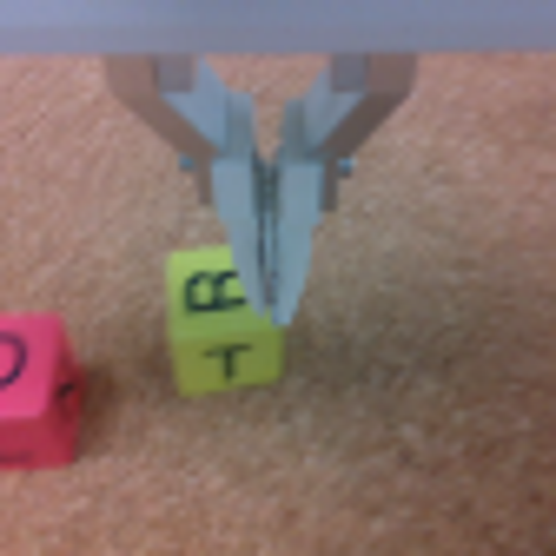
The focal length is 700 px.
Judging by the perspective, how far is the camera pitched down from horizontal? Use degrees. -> 54 deg
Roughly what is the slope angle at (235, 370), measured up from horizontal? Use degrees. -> 87 deg
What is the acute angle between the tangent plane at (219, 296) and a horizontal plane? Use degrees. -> 6 deg
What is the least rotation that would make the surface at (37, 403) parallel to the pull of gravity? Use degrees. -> 86 deg
